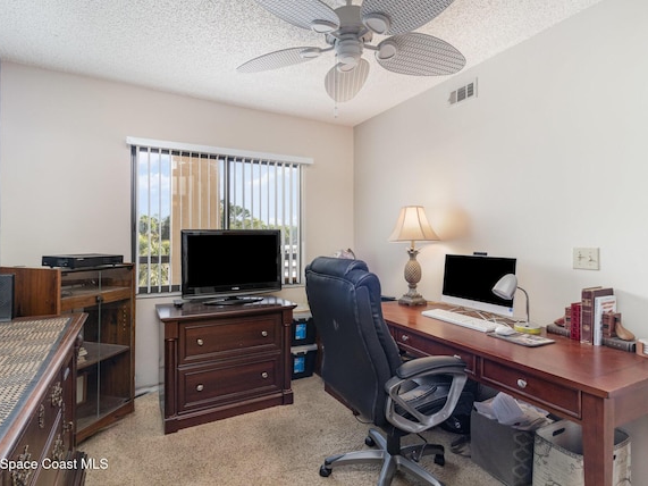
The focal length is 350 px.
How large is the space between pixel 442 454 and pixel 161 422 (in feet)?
5.95

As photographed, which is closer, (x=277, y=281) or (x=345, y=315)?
(x=345, y=315)

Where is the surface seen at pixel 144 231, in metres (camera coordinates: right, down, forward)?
(-1.46, -0.10, 2.82)

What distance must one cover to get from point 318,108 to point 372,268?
1.63 meters

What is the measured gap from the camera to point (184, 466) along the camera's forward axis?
1944 millimetres

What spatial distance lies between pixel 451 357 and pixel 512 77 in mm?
1811

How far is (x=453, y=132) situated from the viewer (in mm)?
2680

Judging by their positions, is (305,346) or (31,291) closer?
(31,291)

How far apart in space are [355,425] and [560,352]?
138cm

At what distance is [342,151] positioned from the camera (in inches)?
149

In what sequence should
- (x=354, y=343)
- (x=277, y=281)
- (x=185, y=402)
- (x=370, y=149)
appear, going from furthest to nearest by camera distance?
(x=370, y=149), (x=277, y=281), (x=185, y=402), (x=354, y=343)

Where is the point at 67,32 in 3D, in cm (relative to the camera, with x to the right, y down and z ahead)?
(-152, -124, 204)

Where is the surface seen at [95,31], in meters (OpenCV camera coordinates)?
(-1.34, -1.24, 2.03)

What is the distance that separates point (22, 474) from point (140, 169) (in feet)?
7.76

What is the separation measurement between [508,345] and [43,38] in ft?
10.3

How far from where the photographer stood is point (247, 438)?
2226mm

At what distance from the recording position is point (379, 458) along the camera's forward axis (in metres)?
1.85

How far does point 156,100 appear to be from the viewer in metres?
2.86

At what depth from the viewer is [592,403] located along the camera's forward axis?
4.09 ft

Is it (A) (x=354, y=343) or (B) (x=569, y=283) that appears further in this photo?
(B) (x=569, y=283)

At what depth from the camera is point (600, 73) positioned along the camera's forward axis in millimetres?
1857

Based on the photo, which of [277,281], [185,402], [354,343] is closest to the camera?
[354,343]

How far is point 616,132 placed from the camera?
180cm
